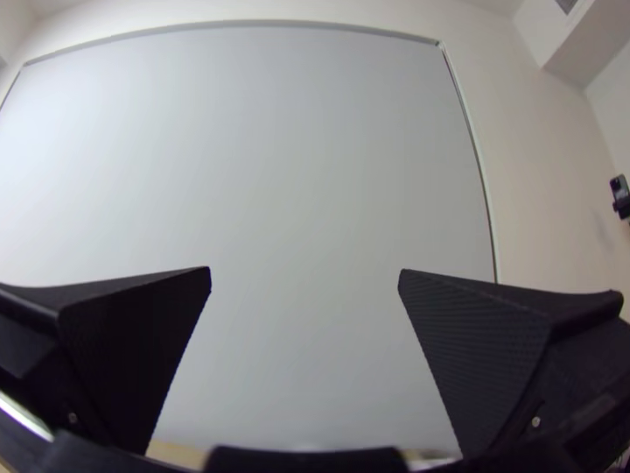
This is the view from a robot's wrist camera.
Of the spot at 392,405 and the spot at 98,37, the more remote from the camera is the spot at 98,37.
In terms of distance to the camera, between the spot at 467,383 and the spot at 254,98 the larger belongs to the spot at 254,98.
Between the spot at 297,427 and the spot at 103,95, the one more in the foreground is the spot at 297,427.
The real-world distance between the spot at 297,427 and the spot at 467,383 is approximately 62cm.
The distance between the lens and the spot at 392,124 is 73cm.
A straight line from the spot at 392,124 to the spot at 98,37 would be 112cm long.
